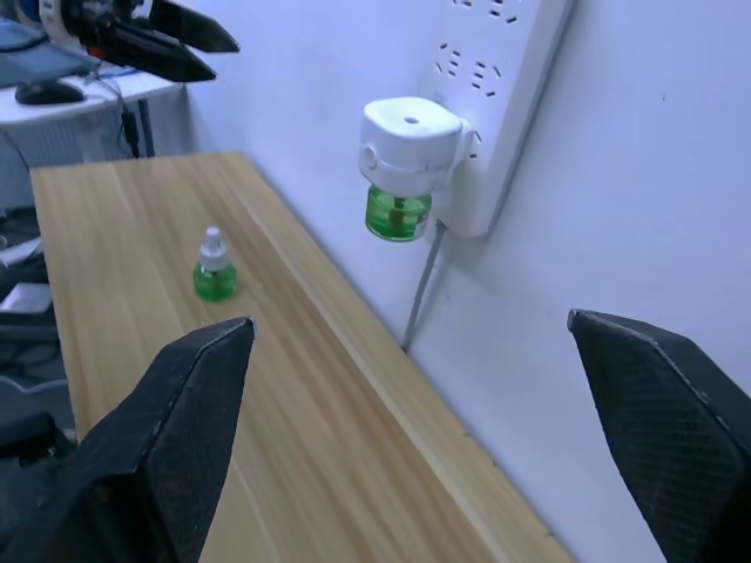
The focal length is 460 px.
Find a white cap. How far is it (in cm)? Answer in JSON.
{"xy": [215, 260], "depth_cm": 45.5}
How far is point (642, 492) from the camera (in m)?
0.076
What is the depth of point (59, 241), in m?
0.507
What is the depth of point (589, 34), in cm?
24.4
